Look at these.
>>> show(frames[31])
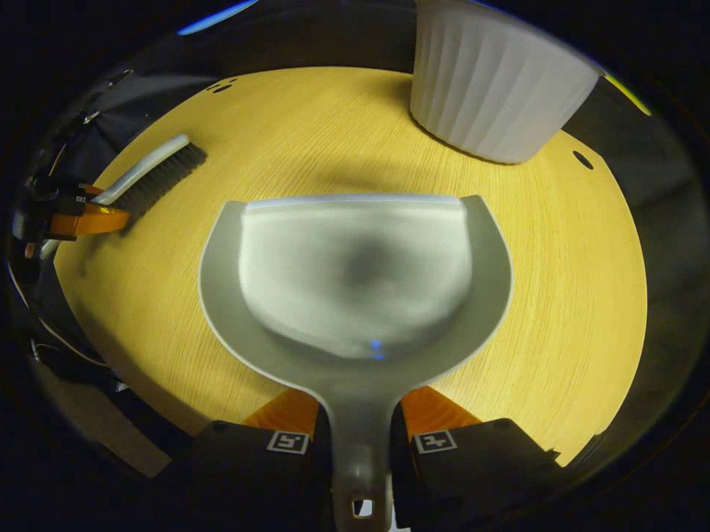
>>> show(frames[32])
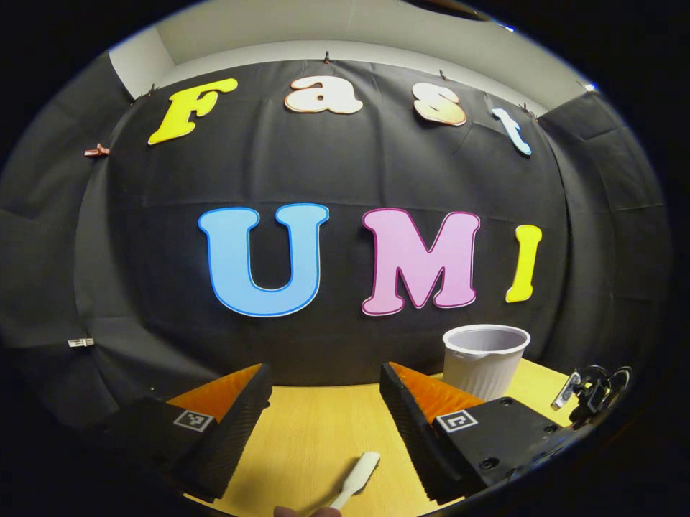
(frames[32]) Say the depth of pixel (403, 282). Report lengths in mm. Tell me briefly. Its depth is about 551 mm.
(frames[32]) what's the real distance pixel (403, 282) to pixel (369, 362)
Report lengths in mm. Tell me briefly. Around 278 mm.
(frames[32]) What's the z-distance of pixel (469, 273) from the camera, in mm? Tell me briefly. 581 mm, roughly.
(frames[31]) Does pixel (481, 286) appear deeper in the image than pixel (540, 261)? No
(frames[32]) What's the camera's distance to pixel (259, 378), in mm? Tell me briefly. Around 106 mm.
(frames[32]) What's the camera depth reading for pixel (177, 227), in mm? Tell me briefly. That's 457 mm.
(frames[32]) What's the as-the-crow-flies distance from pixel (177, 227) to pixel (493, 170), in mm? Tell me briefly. approx 921 mm
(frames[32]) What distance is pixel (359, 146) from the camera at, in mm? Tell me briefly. It's about 524 mm away.
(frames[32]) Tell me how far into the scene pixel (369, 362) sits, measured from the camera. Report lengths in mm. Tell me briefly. Looks like 585 mm.
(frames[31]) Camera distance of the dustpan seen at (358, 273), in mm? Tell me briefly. Maybe 171 mm.
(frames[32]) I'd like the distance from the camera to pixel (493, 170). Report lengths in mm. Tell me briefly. Looks like 567 mm.
